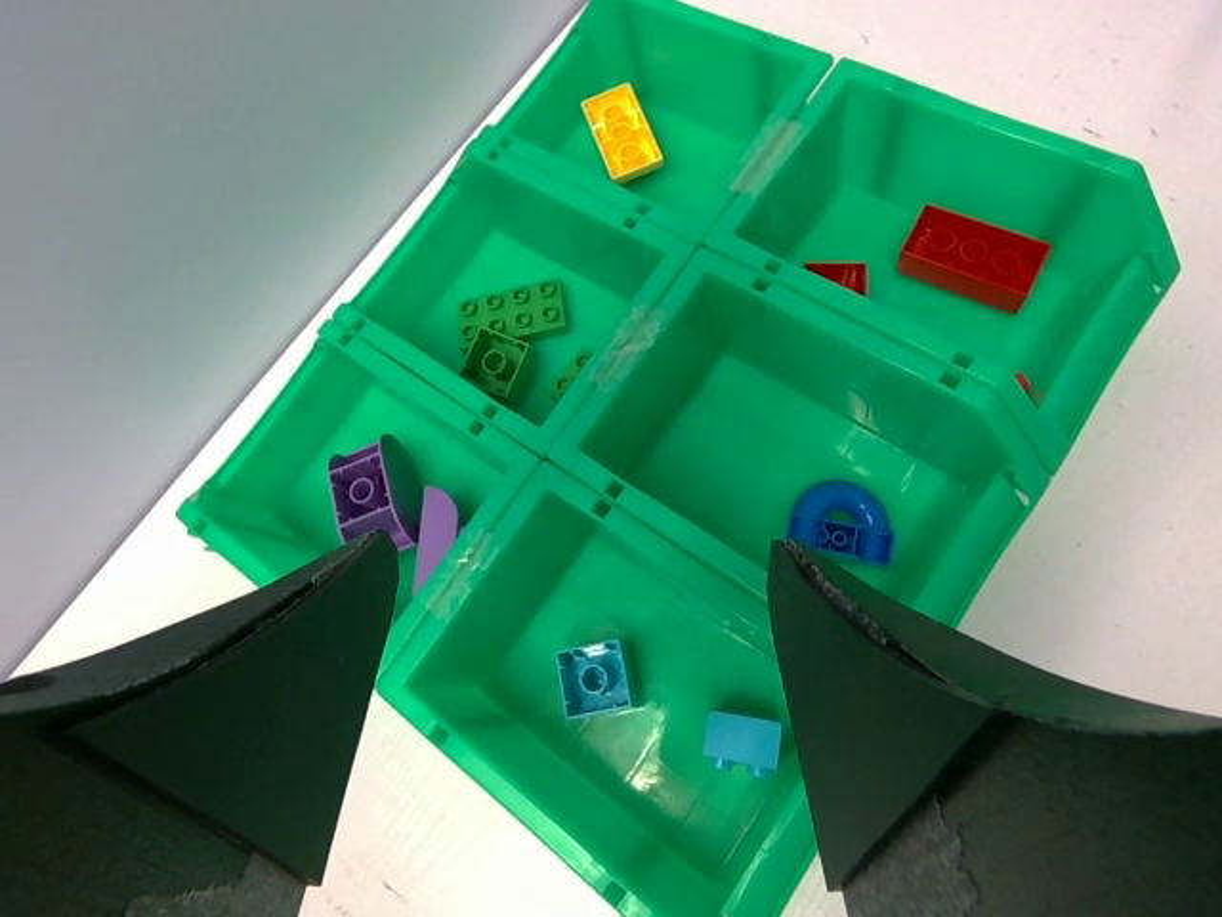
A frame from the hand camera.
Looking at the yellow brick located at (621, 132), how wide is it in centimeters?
3.2 cm
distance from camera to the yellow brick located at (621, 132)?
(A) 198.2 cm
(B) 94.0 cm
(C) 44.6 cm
C
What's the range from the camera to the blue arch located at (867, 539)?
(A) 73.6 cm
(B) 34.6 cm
B
